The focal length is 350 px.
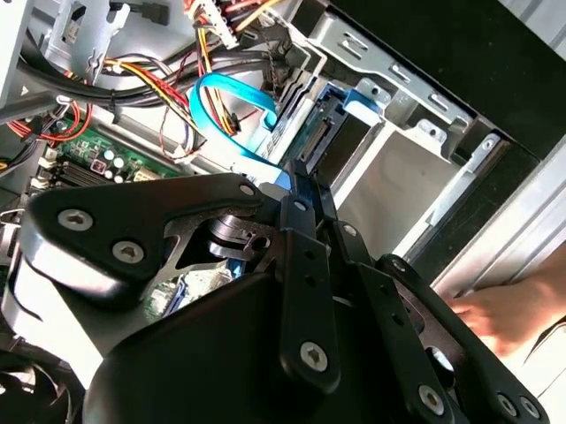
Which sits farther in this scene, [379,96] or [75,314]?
[379,96]

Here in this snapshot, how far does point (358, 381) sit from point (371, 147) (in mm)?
124

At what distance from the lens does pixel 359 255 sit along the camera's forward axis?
0.115m

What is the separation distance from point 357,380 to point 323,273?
26mm

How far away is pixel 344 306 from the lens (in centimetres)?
9.2

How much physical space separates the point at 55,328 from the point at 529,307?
0.467m

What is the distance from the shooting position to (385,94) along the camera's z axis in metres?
0.156

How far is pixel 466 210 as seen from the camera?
168 mm

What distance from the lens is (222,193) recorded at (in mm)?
106

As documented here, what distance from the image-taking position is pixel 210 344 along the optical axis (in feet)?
0.213

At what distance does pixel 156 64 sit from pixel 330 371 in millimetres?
263

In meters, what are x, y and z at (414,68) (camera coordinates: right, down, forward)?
(0.053, -0.057, 0.140)

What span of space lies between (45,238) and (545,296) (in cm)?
49.2

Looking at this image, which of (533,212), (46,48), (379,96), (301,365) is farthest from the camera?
(533,212)

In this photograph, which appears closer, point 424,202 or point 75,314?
point 75,314

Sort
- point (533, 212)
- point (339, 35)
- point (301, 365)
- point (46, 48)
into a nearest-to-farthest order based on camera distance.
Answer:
point (301, 365), point (339, 35), point (46, 48), point (533, 212)

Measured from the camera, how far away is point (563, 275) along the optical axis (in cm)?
40.5

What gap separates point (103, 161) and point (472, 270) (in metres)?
0.405

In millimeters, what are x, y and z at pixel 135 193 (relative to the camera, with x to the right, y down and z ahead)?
(-36, -4, 86)

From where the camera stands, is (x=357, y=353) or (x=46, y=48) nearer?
(x=357, y=353)

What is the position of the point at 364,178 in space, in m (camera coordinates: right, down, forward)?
(0.072, -0.027, 0.304)

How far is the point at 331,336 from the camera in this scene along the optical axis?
71 millimetres

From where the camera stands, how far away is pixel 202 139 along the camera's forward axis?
1.001ft
